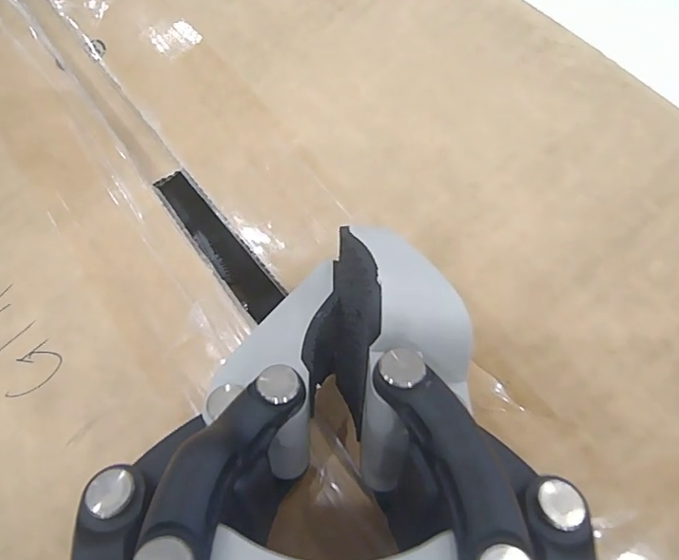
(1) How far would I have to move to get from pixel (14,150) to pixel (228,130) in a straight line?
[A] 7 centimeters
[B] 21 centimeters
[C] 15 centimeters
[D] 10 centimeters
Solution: [A] 7 centimeters
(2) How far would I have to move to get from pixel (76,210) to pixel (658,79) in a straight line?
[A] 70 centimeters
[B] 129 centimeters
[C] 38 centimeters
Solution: [C] 38 centimeters
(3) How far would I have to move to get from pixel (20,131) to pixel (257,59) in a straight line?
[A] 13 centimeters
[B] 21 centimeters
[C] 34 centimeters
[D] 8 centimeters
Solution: [D] 8 centimeters
